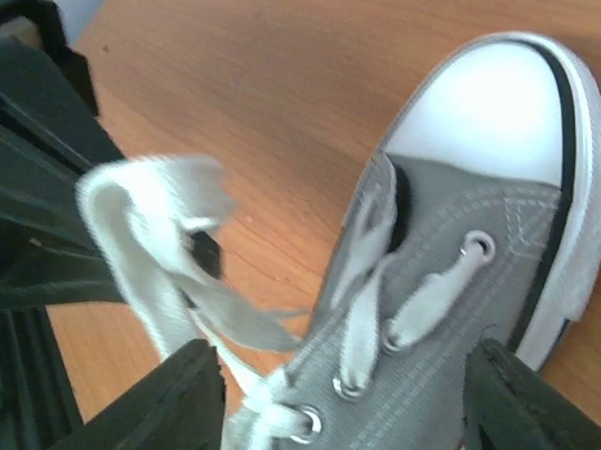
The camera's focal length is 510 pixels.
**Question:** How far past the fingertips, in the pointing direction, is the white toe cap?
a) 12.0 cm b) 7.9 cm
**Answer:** b) 7.9 cm

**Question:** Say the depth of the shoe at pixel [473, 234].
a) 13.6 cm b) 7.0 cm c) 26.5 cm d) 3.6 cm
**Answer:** a) 13.6 cm

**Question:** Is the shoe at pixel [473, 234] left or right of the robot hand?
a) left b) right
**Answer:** b) right

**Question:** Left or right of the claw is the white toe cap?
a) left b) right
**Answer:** b) right

